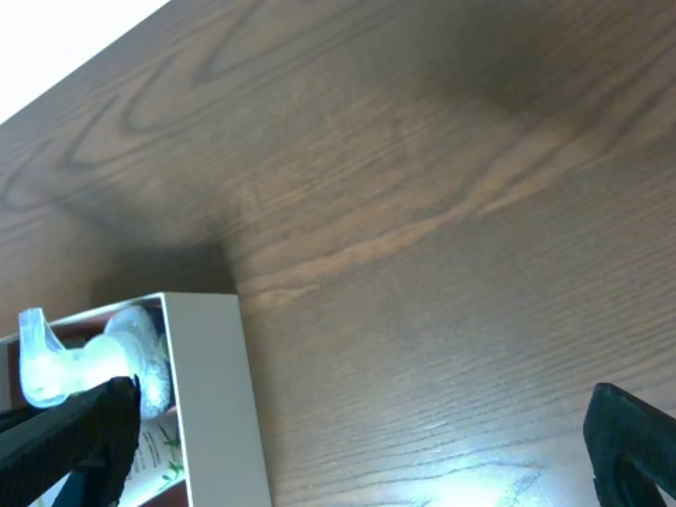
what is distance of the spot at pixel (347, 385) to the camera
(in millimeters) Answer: About 365 mm from the camera.
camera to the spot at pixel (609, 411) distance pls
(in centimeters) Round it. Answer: It's 8 cm away.
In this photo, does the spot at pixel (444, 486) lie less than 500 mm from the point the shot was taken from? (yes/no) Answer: yes
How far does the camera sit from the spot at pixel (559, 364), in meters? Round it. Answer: The depth is 0.30 m.
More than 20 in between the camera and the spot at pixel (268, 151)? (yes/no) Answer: no
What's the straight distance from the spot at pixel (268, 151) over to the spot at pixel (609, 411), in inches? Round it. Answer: approx 15 in
